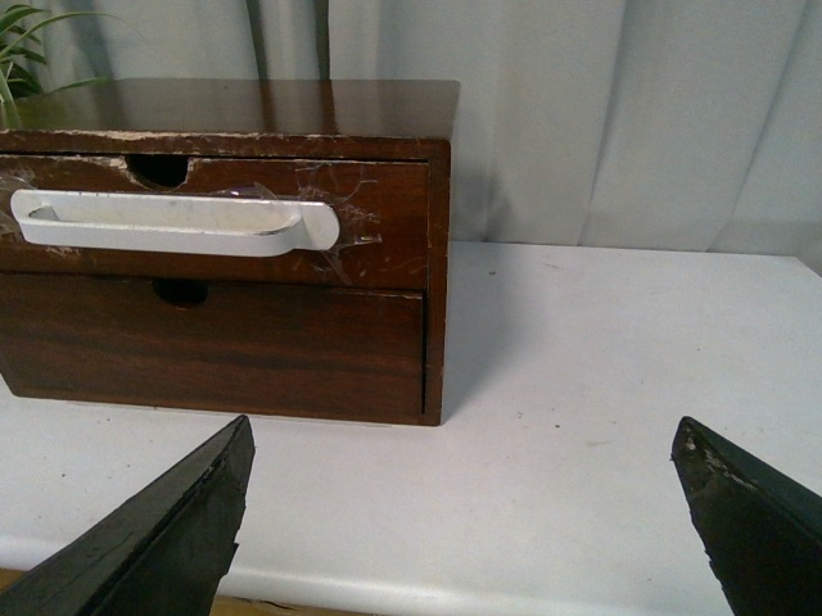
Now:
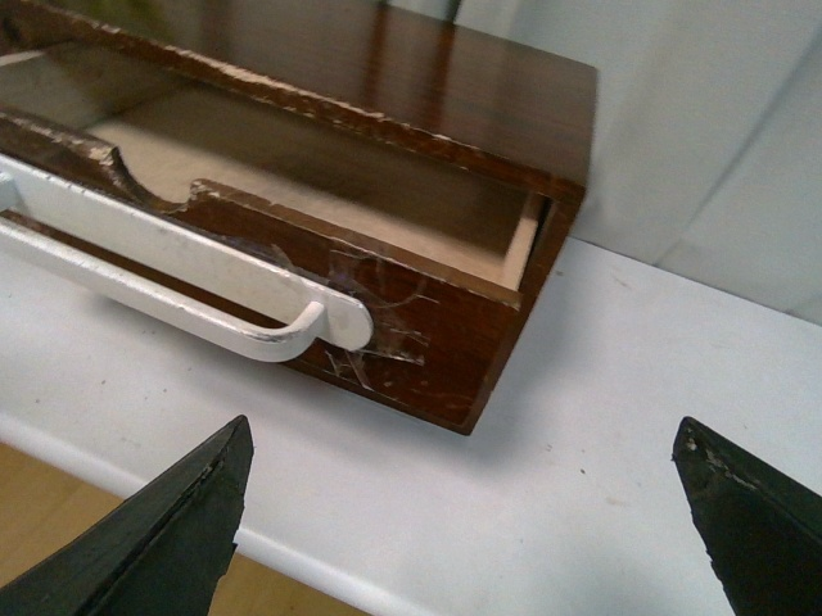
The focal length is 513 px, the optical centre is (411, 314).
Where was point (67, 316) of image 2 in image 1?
[17, 427]
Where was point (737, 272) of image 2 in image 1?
[650, 227]
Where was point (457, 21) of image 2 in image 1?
[331, 77]
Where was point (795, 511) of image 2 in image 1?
on the gripper
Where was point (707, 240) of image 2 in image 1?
[612, 206]
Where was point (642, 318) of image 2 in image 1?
[579, 288]
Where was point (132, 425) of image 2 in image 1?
[100, 504]
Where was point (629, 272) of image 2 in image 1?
[557, 256]
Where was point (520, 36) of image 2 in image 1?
[388, 77]
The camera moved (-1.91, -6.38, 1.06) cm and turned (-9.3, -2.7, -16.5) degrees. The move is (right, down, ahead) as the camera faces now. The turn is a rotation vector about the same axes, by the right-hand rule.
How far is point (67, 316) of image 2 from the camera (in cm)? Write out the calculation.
In image 1: (17, 427)
Lens distortion: small
Without the rotation = (17, 427) rotated by (9.3, 2.7, 16.5) degrees = (52, 233)
Shift in y = 233 − 316 = -83 px
Pixels from centre = 233 − 314 = -81 px
Depth = (focal length × move down − pixels from centre × move ahead) / shift = (513 × (-6.38) − (-81) × 1.06) / (-83) = (-3272.94 − (-85.86)) / (-83) = -3187.08 / (-83) = 38.4 cm
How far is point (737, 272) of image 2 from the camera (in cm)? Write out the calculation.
In image 1: (650, 227)
Lens distortion: small
Without the rotation = (650, 227) rotated by (9.3, 2.7, 16.5) degrees = (716, 217)
Shift in y = 217 − 272 = -55 px
Pixels from centre = 217 − 314 = -97 px
Depth = (focal length × move down − pixels from centre × move ahead) / shift = (513 × (-6.38) − (-97) × 1.06) / (-55) = (-3272.94 − (-102.82)) / (-55) = -3170.12 / (-55) = 57.6 cm
